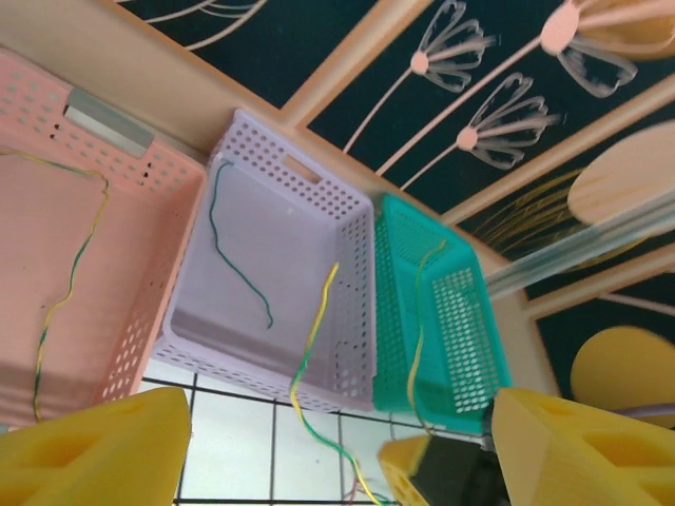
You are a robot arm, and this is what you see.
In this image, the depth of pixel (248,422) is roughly 44.7cm.
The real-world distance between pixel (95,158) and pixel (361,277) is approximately 35.6cm.
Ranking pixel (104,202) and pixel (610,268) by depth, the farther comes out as pixel (610,268).
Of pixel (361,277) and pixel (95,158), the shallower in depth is pixel (95,158).
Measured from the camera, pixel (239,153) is 58.9cm away.
